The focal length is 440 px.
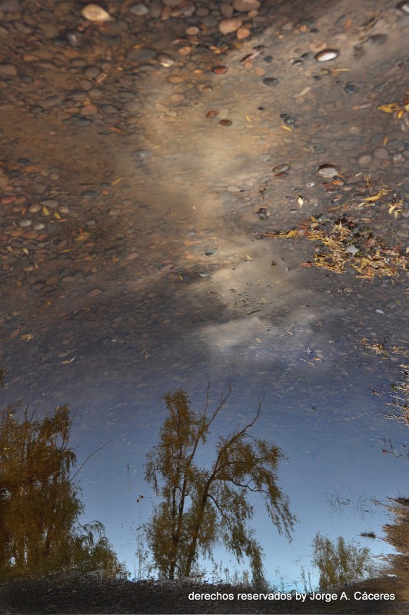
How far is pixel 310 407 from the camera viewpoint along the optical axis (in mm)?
5742

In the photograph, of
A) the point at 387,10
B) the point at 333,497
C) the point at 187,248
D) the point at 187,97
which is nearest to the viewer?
the point at 387,10

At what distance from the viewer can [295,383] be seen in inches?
219

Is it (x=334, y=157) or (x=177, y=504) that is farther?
(x=177, y=504)

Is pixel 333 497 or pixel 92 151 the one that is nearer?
pixel 92 151

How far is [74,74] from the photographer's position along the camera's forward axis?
2.20 m

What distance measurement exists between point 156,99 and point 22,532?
4.55m

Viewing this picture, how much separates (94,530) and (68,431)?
1.17 m

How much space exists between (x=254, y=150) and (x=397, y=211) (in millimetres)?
1157

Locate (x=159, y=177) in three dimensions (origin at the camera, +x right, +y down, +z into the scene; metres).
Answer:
(-0.30, -0.88, 2.96)

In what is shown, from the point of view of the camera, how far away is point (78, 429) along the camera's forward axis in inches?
209

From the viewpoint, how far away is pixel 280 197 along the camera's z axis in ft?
10.4

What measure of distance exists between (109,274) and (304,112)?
1980 mm

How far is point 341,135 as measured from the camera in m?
2.68

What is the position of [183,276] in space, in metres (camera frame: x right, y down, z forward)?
(-0.19, -0.29, 4.02)

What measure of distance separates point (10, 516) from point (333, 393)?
3971 mm

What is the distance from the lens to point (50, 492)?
16.5 feet

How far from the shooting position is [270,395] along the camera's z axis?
18.6 ft

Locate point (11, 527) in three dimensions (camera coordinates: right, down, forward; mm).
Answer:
(-2043, 2337, 4652)

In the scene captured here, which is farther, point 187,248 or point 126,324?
point 126,324

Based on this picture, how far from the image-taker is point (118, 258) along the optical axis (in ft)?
11.6

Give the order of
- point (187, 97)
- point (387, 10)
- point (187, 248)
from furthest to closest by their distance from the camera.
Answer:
point (187, 248) > point (187, 97) > point (387, 10)

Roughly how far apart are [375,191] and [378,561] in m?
4.14
